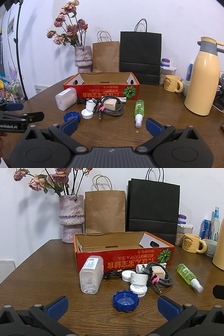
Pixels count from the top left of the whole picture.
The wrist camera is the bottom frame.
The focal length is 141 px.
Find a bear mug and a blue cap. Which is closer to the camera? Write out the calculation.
Bear mug: pixel (192, 245), depth ≈ 61.2 cm
Blue cap: pixel (125, 303), depth ≈ 27.9 cm
Comparison: 27.9 < 61.2
Closer to the camera: blue cap
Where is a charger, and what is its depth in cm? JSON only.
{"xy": [157, 277], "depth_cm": 33.7}
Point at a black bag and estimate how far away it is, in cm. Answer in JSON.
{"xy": [153, 209], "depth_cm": 62.4}
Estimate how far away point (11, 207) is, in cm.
68.0
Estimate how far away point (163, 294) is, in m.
0.33
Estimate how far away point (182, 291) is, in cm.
33.8
